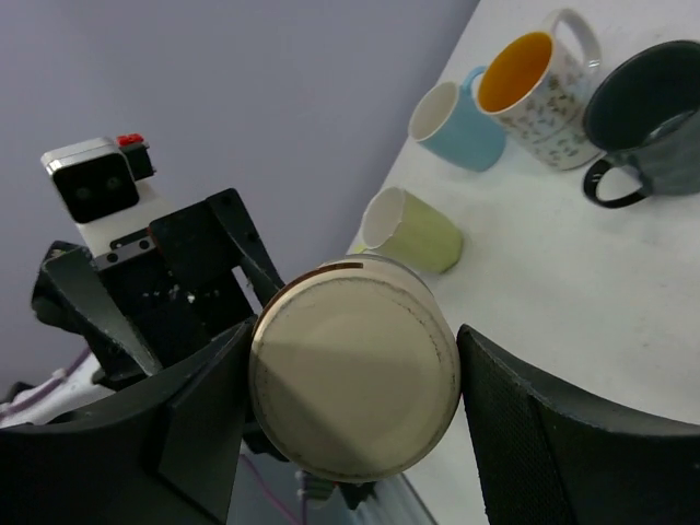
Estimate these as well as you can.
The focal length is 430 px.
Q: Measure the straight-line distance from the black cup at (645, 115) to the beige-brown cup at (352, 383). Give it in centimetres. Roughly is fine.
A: 39 centimetres or so.
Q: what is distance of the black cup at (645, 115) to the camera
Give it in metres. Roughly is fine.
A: It's roughly 0.37 metres from the lens.
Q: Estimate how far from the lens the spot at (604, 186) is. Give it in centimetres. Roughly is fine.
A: Its depth is about 41 centimetres.
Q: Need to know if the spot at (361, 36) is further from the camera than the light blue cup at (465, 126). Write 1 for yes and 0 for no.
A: 1
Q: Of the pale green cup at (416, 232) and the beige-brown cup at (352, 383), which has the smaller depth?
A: The beige-brown cup is nearer.
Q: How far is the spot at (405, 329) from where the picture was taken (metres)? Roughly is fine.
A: 0.12 metres or so.
